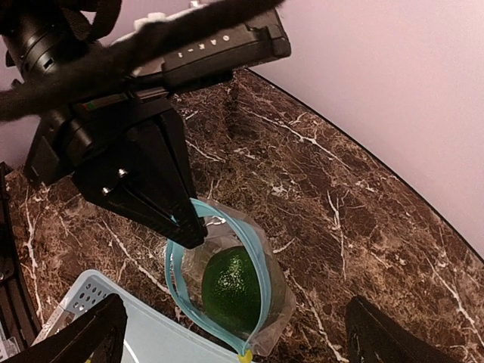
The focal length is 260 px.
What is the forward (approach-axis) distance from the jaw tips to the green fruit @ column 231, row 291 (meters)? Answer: Approx. 0.043 m.
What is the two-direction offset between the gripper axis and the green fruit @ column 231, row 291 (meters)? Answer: Left by 0.003 m and down by 0.036 m.
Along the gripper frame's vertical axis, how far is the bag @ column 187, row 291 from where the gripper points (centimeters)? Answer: Down by 5.6 cm.
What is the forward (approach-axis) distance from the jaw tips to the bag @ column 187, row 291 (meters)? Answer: Approx. 0.058 m.
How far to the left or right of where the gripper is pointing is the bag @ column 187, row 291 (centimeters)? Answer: Left by 3.4 cm.
